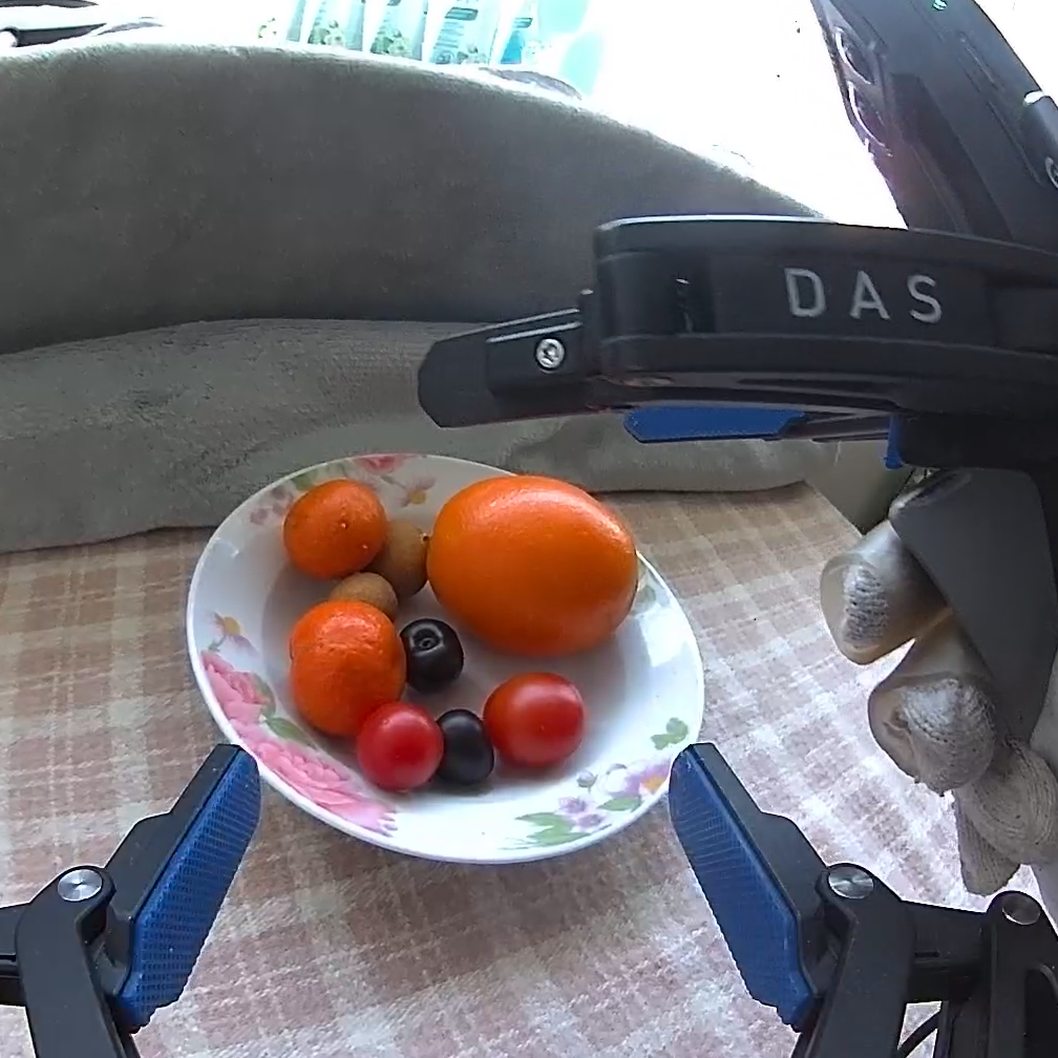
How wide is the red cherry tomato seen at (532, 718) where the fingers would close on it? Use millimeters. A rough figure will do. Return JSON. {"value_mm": 32}
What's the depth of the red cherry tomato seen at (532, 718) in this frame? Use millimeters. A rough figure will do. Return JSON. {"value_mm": 195}
